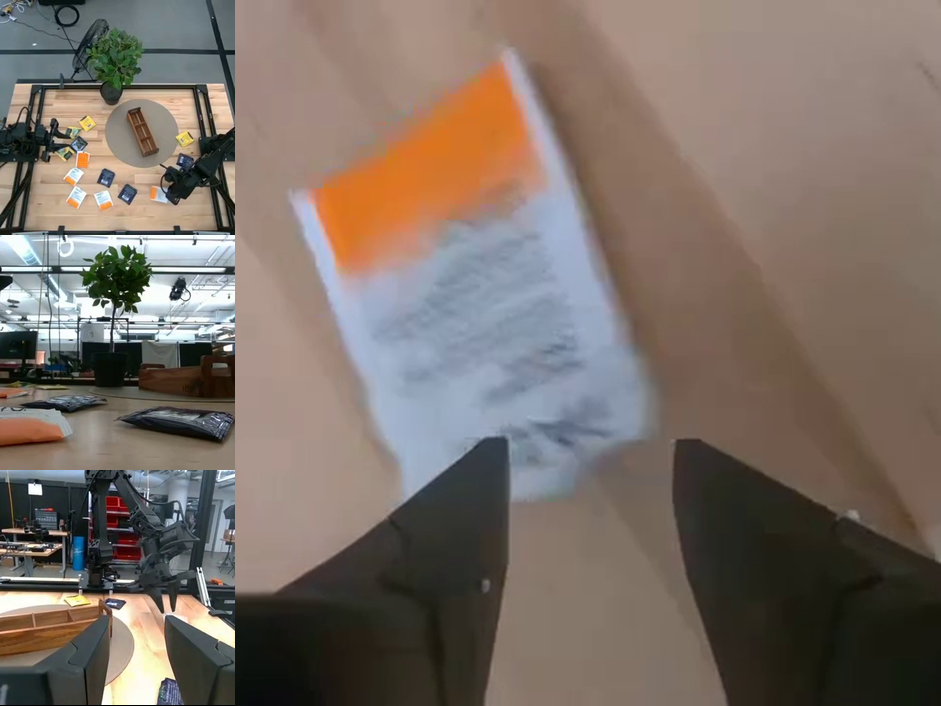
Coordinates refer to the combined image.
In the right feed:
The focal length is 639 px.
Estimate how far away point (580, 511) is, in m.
0.134
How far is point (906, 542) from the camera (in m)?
0.108
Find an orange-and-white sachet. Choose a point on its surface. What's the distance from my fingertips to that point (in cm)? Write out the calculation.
Where the fingertips would meet: at (598, 465), depth ~ 10.9 cm
Orange-and-white sachet: at (471, 279), depth ~ 13.4 cm
Forward = object depth - fingertip depth = 13.4 - 10.9 = 2.5 cm
Right of the fingertips ~ -2.4 cm
Down from the fingertips ~ -3.5 cm
Distance = sqrt(forward**2 + right**2 + down**2) = sqrt(2.5**2 + (-2.4)**2 + (-3.5)**2) = 4.9 cm
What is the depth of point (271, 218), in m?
0.156
